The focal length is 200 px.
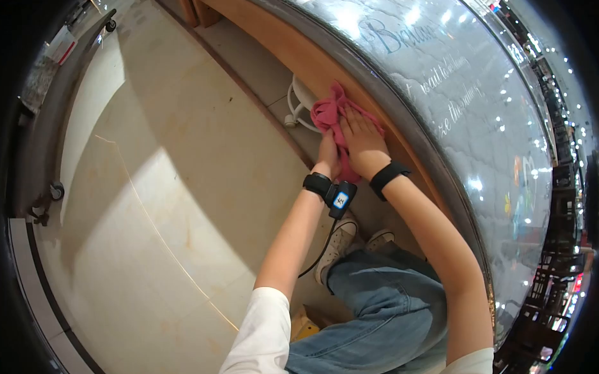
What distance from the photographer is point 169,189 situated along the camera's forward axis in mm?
604

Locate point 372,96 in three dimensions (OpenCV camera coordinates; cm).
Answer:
(13.1, -16.7, 31.3)

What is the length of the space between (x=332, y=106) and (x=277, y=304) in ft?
1.12

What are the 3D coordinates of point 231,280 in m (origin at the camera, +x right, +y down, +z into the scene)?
(-0.242, 0.325, 0.611)

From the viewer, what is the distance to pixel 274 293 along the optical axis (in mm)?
245

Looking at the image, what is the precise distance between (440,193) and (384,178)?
0.471 feet

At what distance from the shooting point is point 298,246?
30.0 cm

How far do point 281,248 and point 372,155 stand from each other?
20.5 cm

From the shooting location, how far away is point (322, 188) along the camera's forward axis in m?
0.35

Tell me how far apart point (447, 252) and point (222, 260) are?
638 millimetres

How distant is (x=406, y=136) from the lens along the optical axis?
1.010 feet

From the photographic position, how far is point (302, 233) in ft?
1.01

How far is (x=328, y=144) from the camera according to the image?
0.36 m

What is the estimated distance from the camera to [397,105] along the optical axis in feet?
0.93

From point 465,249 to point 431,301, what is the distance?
94 mm

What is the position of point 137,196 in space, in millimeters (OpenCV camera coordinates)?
(-633, 26, 576)

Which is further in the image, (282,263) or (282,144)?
(282,144)

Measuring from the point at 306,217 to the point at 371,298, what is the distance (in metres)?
0.18

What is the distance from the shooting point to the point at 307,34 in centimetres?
31.6

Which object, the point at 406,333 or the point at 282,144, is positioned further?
the point at 282,144
